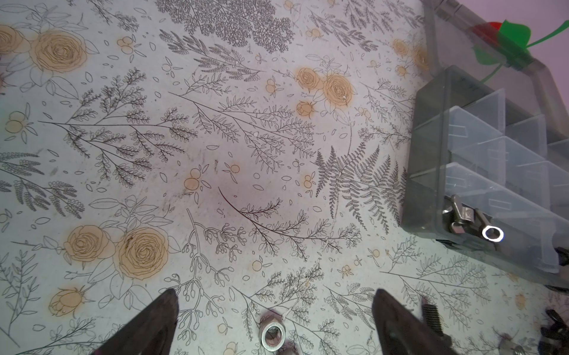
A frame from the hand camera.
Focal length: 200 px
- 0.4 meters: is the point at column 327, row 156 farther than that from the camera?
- no
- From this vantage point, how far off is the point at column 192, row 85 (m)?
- about 0.205 meters
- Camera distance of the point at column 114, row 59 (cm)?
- about 18.9 centimeters
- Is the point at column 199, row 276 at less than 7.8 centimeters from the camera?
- no
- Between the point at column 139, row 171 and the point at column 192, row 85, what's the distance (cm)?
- about 9.5 centimeters
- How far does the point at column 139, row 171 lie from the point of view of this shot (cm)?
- about 17.8 centimeters
